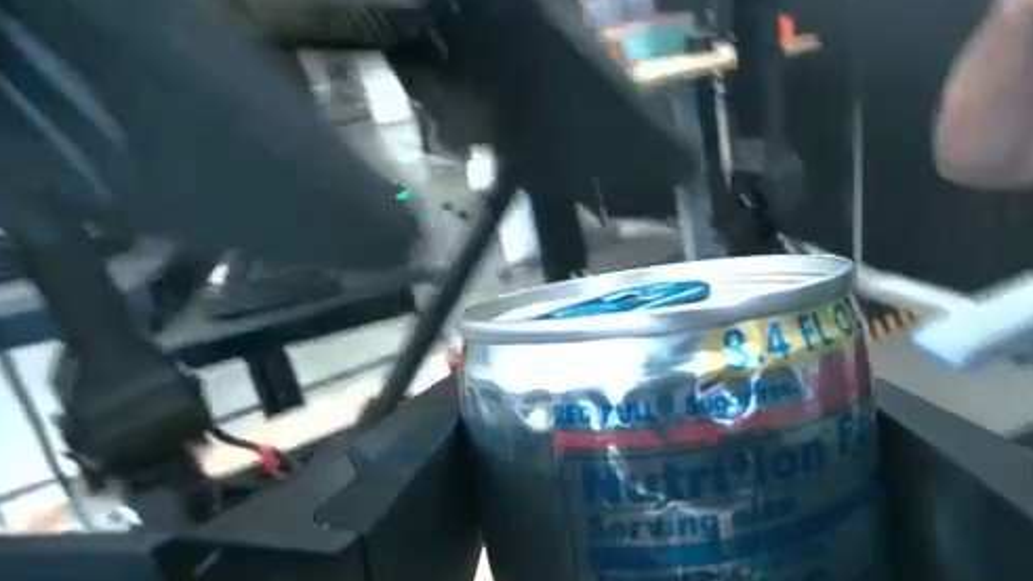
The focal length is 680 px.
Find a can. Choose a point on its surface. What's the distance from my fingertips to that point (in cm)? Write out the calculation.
Where the fingertips would meet: pixel (668, 395), depth ≈ 11.0 cm
Can: pixel (667, 447), depth ≈ 6.8 cm
Forward = object depth − fingertip depth = 6.8 − 11.0 = -4.2 cm
Right of the fingertips ≈ -0.4 cm
Down from the fingertips ≈ -0.2 cm
Straight-line distance = √(forward² + right² + down²) = √((-4.2)² + (-0.4)² + (-0.2)²) = 4.2 cm
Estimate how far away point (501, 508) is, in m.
0.079
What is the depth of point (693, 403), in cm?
6.8
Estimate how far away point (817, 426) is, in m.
0.071
